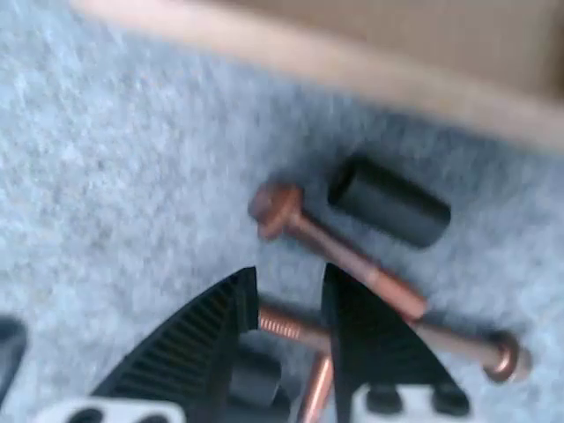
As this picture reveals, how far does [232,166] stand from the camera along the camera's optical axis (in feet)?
0.435

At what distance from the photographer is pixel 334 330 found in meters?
0.100

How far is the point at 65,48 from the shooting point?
0.116 m

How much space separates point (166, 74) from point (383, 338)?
9.4cm

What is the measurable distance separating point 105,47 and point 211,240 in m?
0.069

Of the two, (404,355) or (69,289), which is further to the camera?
(69,289)

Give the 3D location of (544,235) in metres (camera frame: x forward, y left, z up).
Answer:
(0.144, -0.097, -0.010)

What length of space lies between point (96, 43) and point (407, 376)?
0.117 m

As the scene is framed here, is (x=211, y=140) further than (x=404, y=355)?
Yes

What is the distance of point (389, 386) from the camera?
0.078m

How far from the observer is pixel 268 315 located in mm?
150

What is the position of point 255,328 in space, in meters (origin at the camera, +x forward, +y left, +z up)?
(0.123, 0.006, -0.037)

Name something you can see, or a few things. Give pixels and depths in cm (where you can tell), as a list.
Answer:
- threaded bolt shank [281,328]: 15.0 cm
- black sleeve [388,202]

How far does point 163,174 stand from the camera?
0.436ft

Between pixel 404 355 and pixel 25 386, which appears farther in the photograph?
pixel 25 386

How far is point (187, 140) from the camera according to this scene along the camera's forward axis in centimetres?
12.9

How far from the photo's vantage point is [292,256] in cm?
14.6

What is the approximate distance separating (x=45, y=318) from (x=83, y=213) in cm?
4.9
